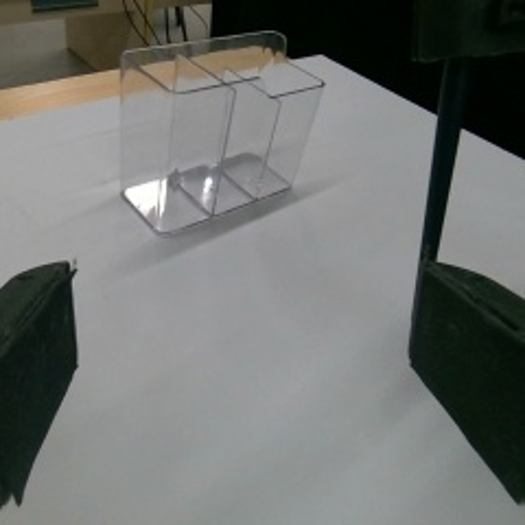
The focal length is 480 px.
The organizer has a width of 13.5 cm.
